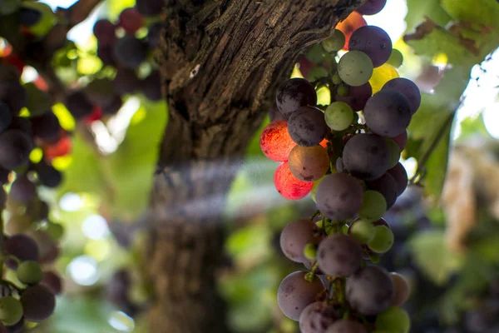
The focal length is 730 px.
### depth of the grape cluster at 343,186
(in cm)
21.7

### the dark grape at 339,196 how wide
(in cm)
1.4

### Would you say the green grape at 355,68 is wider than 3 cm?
Nope

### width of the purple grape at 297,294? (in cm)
1.5

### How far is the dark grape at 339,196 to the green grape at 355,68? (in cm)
4.6

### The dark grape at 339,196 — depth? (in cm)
21.7

